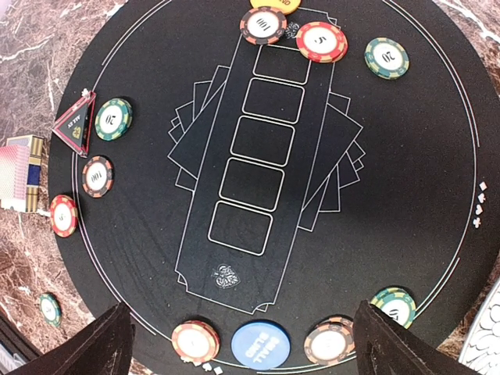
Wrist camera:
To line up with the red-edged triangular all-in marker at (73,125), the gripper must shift left.
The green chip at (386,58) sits 7.3 inches from the camera.
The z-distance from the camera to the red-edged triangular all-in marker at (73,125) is 9.4 inches.
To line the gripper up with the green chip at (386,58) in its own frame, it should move 4.7 inches right and 4.2 inches up.
